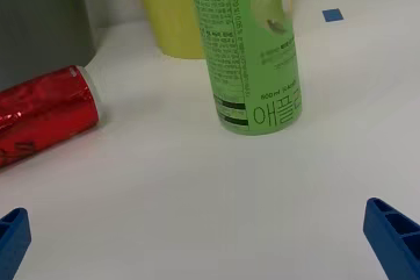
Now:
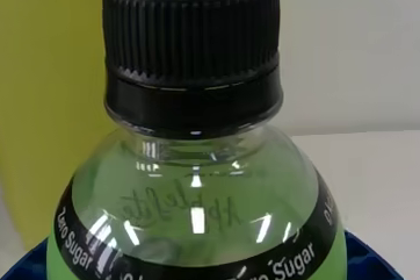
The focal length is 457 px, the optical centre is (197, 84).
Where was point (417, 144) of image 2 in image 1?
out of view
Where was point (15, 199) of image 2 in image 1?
[157, 7]
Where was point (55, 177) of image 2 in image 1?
out of view
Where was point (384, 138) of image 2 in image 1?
out of view
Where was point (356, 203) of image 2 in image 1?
[376, 8]
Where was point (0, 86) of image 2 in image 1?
out of view
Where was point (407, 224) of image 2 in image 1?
[409, 11]
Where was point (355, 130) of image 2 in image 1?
out of view
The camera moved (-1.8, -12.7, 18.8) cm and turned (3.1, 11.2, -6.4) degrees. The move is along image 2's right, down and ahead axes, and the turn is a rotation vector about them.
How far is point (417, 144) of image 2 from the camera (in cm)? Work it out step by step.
Match in image 1: out of view, so can't triangulate
Depth by eye ≈ 41.5 cm
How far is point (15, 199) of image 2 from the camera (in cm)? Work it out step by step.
Match in image 1: (157, 7)
Lens distortion: small
Without the rotation = (157, 7) rotated by (-3.1, -11.2, 6.4) degrees = (73, 21)
Parallax in y = 21 − 199 = -178 px
Pixels from centre = 21 − 84 = -63 px
Depth = (focal length × move down − pixels from centre × move ahead) / parallax = (457 × (-12.7) − (-63) × 18.8) / (-178) = (-5803.9 − (-1184.4)) / (-178) = -4619.5 / (-178) = 26.0 cm
